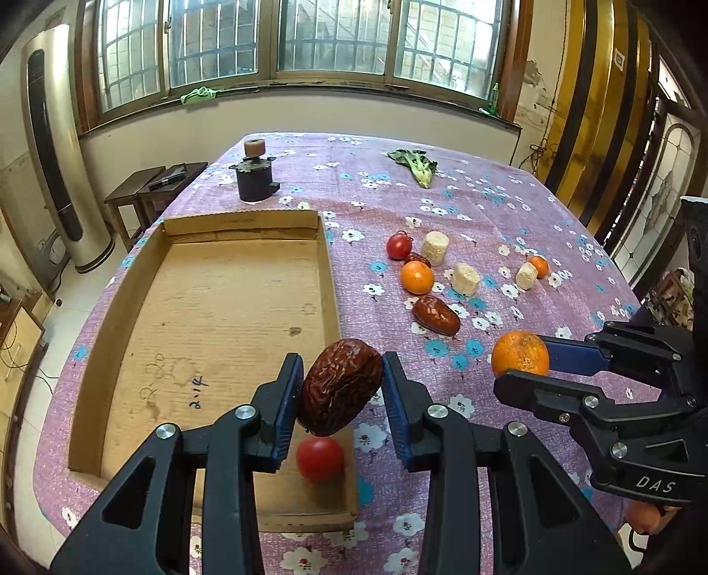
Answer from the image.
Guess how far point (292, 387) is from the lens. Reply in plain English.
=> The estimated depth of point (292, 387) from the camera is 10 cm.
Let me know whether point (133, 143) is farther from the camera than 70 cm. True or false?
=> True
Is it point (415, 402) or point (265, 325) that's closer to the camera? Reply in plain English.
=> Of point (415, 402) and point (265, 325), the shallower in depth is point (415, 402).
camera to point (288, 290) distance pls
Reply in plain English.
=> The z-distance from the camera to point (288, 290) is 27 cm.
